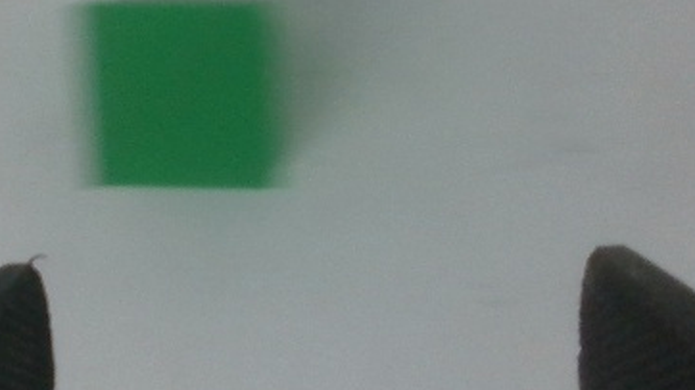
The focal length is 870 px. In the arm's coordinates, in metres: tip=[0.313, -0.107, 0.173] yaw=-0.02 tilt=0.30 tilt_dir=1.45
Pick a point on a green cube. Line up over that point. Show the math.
Green cube: at (183, 97)
Where the gripper would land: (288, 162)
Gap right in the picture ~ -0.028 m
Gap up in the picture ~ 0.025 m
Picture right, in the arm's axes = (cos(yaw), sin(yaw)) = (cos(-0.02), sin(-0.02)) = (1.000, -0.020)
Picture up, in the arm's axes = (-sin(yaw), cos(yaw)) = (0.020, 1.000)
Move = gap right * picture right + gap up * picture up = -0.028 * (1.000, -0.020) + 0.025 * (0.020, 1.000) = (-0.028, 0.026) m
Goal = tip + move = (0.313, -0.107) + (-0.028, 0.026) = (0.285, -0.081) m
Length of the move = sqrt((-0.028)**2 + 0.026**2) = 0.038 m
Lined up to begin with (within 0.02 m)? 0.038 >= 0.02, so no
